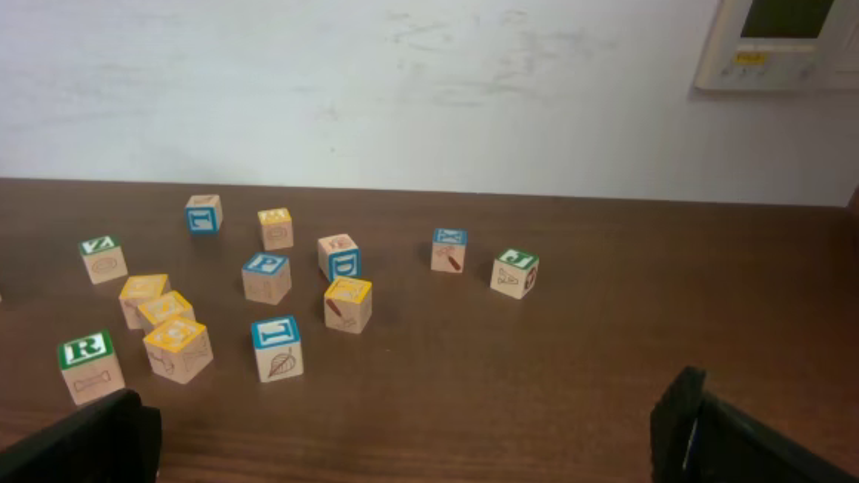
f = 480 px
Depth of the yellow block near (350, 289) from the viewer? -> roughly 375 millimeters
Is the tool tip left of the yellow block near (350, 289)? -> no
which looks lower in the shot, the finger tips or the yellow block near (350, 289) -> the finger tips
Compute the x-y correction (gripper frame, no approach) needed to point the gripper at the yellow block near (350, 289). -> left by 26 millimeters, down by 117 millimeters
